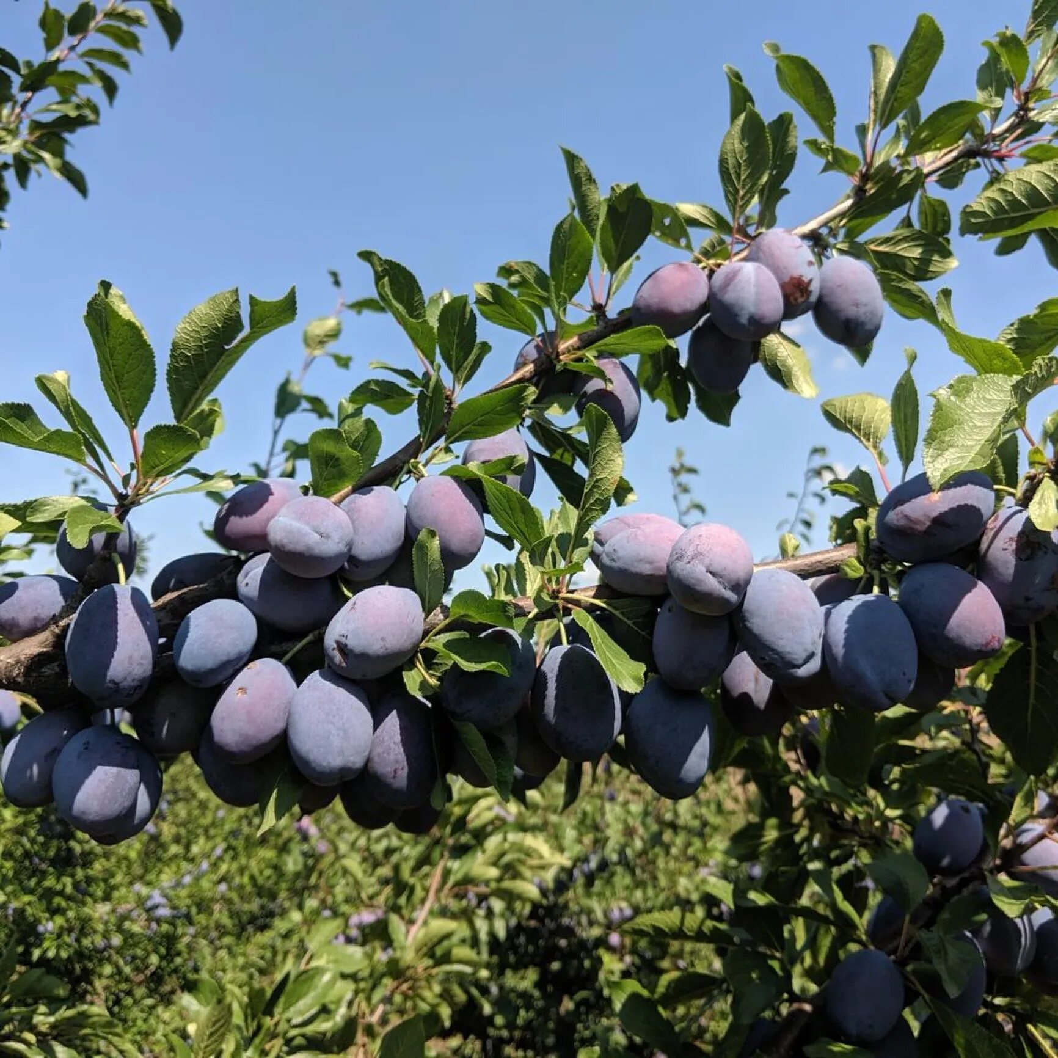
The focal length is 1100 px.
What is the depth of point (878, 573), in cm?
41.6
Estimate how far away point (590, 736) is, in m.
0.401
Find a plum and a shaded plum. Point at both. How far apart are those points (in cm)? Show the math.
Plum: at (670, 738), depth ~ 40.4 cm
Shaded plum: at (112, 645), depth ~ 38.9 cm
Offset in the image plane ~ 20.2 cm
Depth offset = 40.4 - 38.9 = 1.5 cm
Total distance = sqrt(offset in the image plane**2 + depth offset**2) = sqrt(20.2**2 + 1.5**2) = 20.3 cm
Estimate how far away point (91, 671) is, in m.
0.386
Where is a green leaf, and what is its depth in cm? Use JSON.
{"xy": [121, 352], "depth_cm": 40.6}
